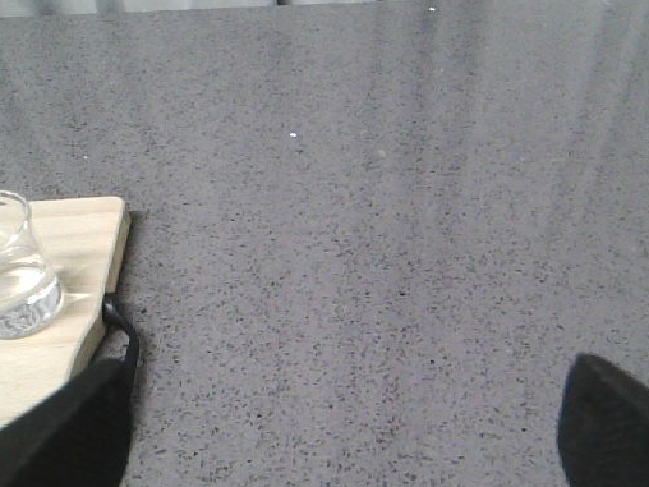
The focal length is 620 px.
Question: Estimate the camera's range to the point at (170, 7).
Answer: about 66.6cm

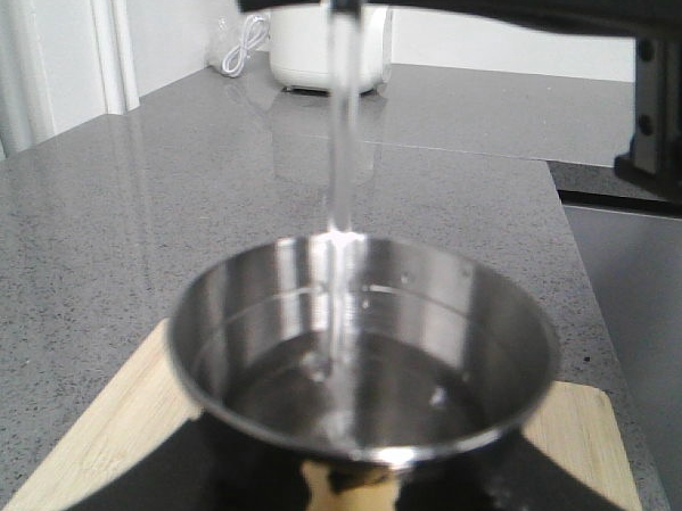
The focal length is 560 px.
Question: Estimate the camera's range to the point at (255, 256).
Answer: about 13.7cm

